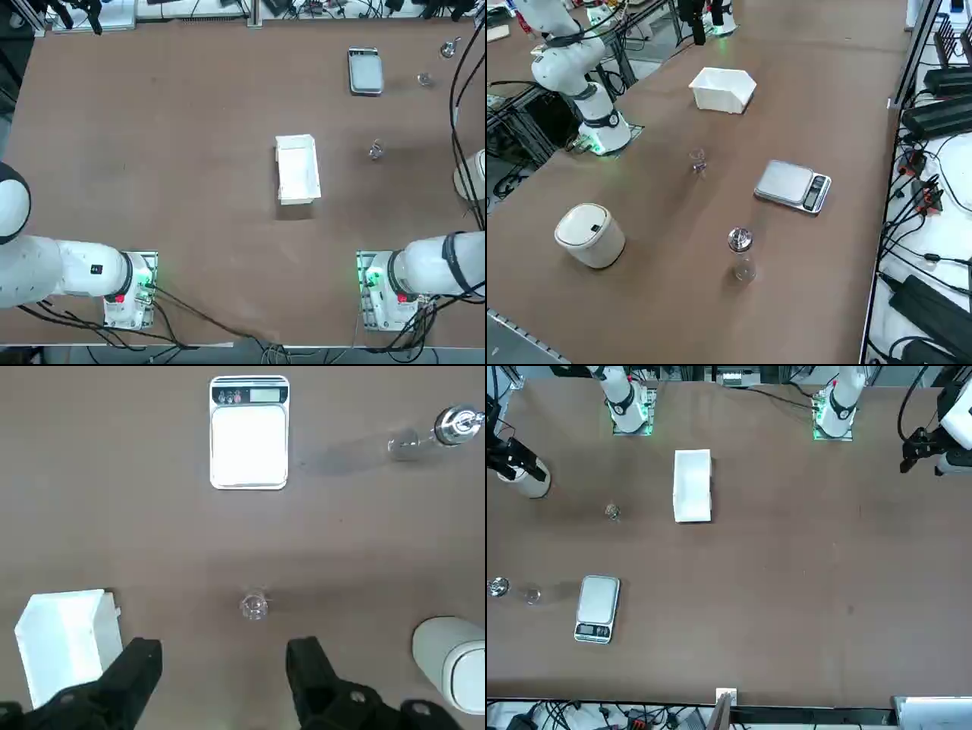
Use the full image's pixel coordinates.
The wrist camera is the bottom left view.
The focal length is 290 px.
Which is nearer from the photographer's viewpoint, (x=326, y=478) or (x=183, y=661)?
(x=326, y=478)

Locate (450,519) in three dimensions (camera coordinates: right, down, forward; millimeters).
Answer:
(408, -63, 577)

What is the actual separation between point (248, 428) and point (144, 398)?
0.217 meters

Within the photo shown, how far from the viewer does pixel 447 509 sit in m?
0.574

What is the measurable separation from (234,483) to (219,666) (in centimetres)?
40.4

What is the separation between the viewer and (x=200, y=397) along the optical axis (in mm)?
564

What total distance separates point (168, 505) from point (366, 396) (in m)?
0.438

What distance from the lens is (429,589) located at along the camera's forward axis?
0.604 meters

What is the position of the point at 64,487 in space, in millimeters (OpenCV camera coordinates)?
(-378, -133, 610)

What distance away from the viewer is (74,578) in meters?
0.645

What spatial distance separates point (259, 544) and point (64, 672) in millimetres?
537

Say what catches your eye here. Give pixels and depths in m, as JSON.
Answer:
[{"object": "cup", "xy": [253, 605], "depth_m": 0.634}]

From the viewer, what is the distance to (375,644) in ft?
2.071

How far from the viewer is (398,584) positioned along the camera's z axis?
1.986ft

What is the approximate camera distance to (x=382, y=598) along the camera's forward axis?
2.010 ft

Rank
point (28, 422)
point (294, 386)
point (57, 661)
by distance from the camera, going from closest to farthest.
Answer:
point (294, 386)
point (28, 422)
point (57, 661)

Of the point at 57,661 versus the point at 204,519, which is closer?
the point at 204,519

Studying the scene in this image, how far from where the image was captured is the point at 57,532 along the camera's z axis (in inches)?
24.73
